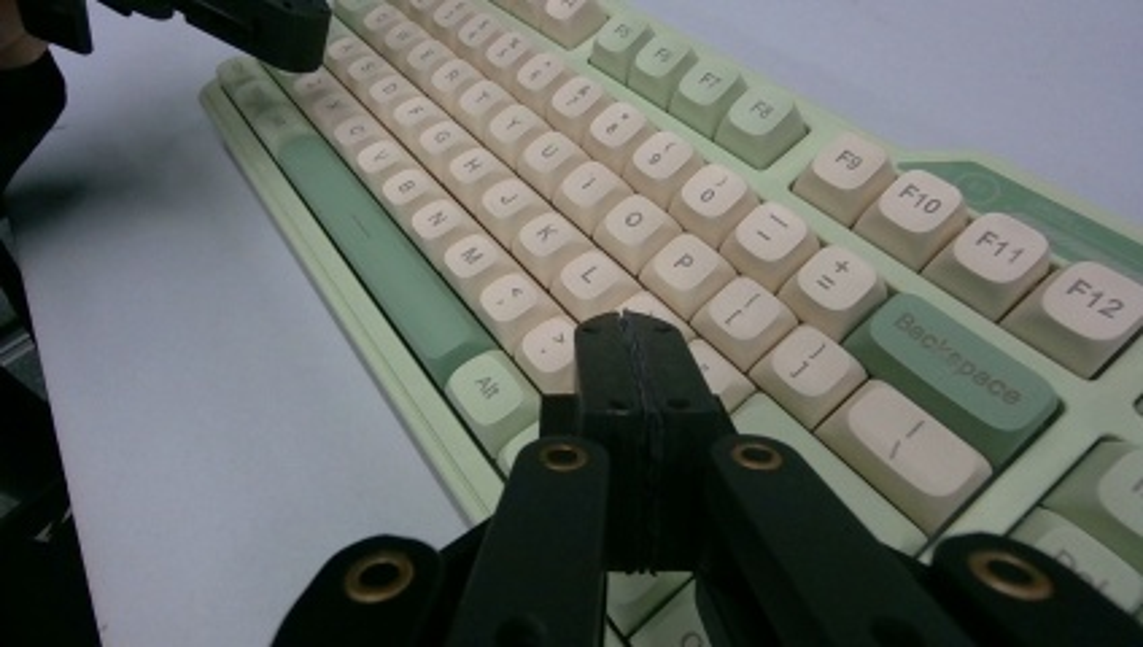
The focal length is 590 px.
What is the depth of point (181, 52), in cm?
30.8
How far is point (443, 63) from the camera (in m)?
0.21
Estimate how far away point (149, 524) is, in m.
0.17
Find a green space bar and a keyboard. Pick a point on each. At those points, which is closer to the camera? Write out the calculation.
Green space bar: at (438, 327), depth ≈ 15.1 cm
Keyboard: at (529, 168), depth ≈ 17.2 cm
Comparison: 15.1 < 17.2
Closer: green space bar
